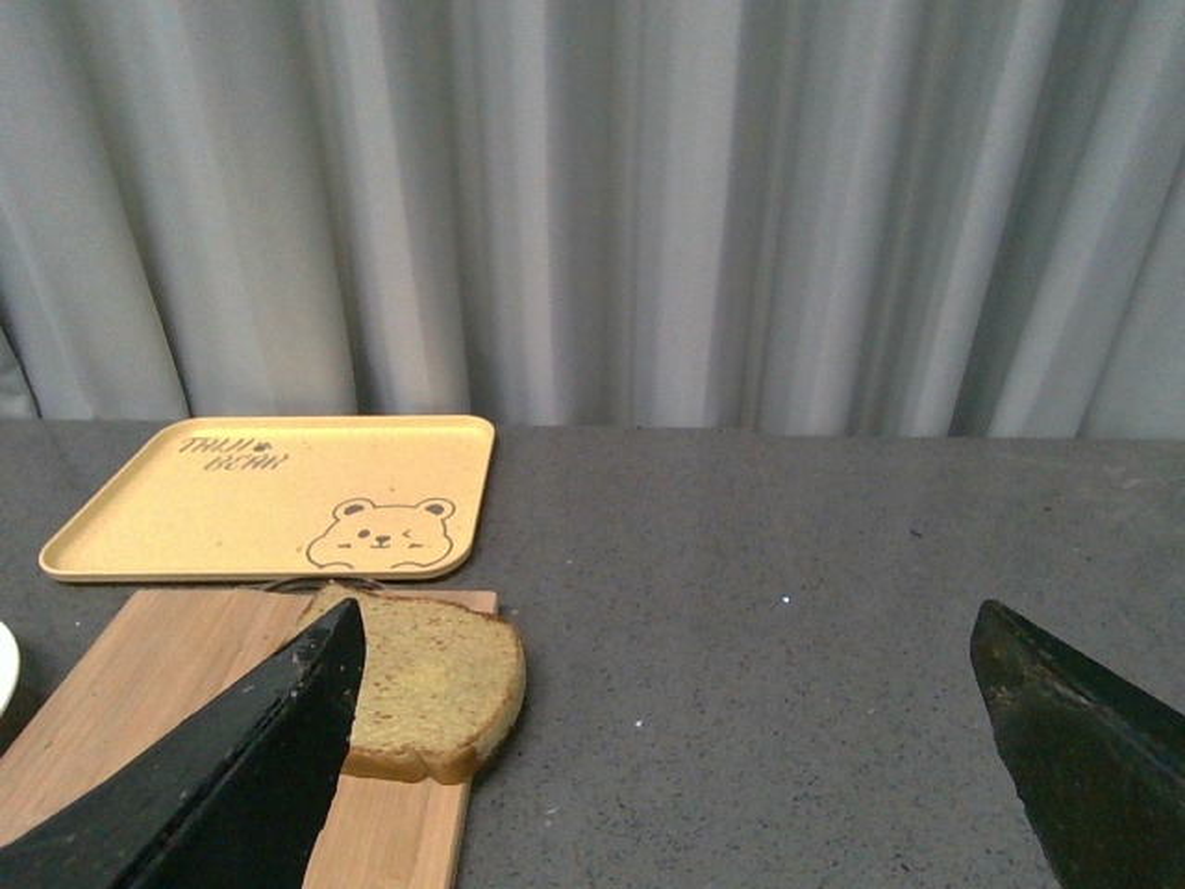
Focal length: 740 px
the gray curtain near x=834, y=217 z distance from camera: 62.5 centimetres.
